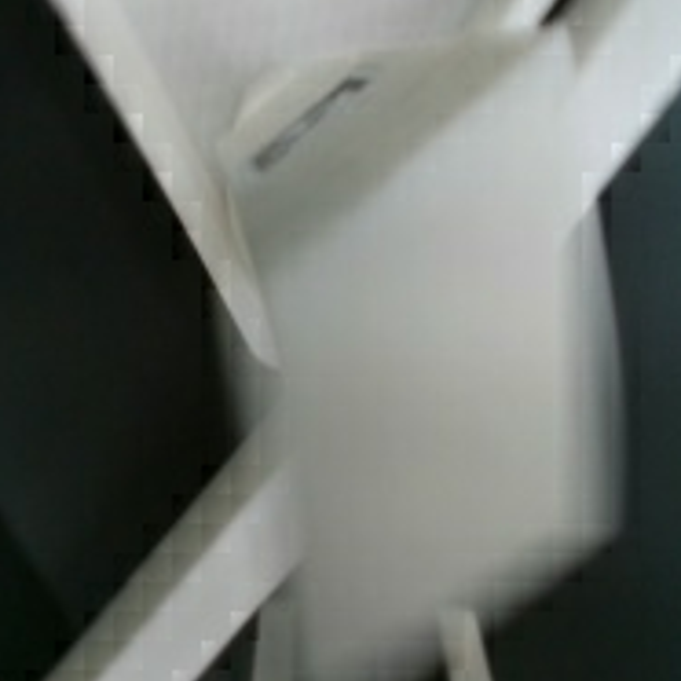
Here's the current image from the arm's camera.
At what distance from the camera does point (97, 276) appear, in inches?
I'd estimate 7.8 inches.

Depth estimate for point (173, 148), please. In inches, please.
Its depth is about 7.3 inches.

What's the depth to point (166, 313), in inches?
Its depth is about 8.0 inches.

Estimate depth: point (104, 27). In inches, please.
7.1 inches.

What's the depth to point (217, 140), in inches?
Its depth is about 7.5 inches.

